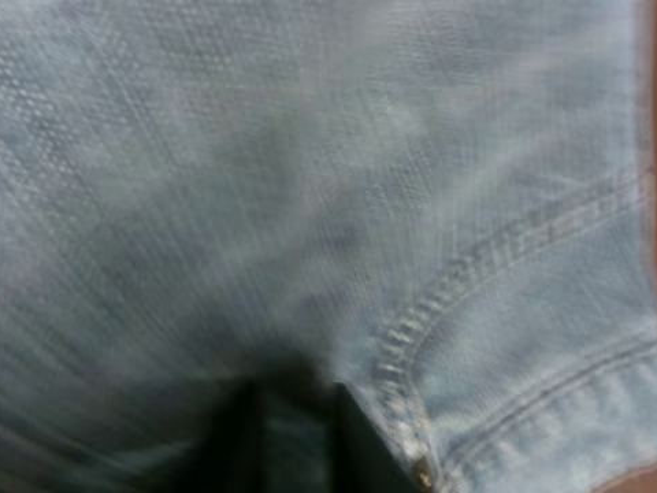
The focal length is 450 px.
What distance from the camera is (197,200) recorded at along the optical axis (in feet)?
0.27

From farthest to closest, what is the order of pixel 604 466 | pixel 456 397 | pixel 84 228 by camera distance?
pixel 604 466
pixel 456 397
pixel 84 228

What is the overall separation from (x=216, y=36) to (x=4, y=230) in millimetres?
49

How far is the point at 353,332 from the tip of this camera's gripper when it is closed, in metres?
0.02

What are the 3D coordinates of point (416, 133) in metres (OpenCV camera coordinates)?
(0.019, -0.025, 0.099)

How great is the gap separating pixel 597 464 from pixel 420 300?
85mm

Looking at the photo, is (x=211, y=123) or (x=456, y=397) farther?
(x=456, y=397)

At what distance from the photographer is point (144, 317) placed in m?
0.08

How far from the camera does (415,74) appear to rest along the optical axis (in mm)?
95

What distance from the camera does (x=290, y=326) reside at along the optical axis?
9.5 centimetres

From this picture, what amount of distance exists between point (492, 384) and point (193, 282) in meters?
0.09

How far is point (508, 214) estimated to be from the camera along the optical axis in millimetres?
114

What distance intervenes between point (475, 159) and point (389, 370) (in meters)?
0.05

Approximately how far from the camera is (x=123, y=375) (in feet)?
0.28

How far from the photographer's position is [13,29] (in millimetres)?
66

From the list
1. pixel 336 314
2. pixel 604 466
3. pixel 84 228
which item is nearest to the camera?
pixel 84 228

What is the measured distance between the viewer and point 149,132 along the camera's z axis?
76 mm

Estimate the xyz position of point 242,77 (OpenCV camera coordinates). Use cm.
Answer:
(-1.6, -3.1, 8.0)

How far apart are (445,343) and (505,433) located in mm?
36

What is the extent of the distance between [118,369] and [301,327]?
0.04 metres

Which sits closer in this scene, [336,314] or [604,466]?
[336,314]

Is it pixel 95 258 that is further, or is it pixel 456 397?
pixel 456 397

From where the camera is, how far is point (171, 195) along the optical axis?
0.08m

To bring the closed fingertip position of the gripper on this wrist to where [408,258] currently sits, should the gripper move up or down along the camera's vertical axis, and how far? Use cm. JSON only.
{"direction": "up", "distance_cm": 3.1}

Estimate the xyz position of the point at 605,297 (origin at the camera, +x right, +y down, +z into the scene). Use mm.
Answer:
(81, 15, 134)

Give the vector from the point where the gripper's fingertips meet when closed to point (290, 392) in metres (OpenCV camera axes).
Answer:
(-0.002, -0.002, 0.003)

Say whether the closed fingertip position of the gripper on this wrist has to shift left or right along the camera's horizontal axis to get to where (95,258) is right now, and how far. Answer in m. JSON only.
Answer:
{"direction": "left", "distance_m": 0.035}
